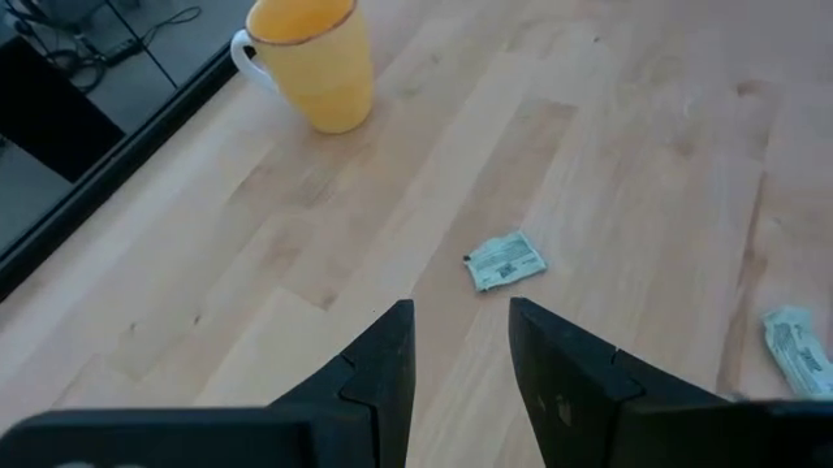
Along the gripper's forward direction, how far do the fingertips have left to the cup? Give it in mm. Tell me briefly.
236 mm ahead.
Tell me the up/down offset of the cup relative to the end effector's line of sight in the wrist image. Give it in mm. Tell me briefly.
Roughly 75 mm up.
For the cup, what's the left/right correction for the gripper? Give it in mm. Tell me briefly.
Something like 78 mm to the left.
